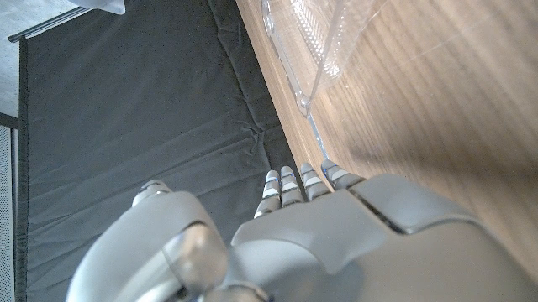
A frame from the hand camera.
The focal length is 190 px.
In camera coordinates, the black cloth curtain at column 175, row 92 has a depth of 0.635 m.
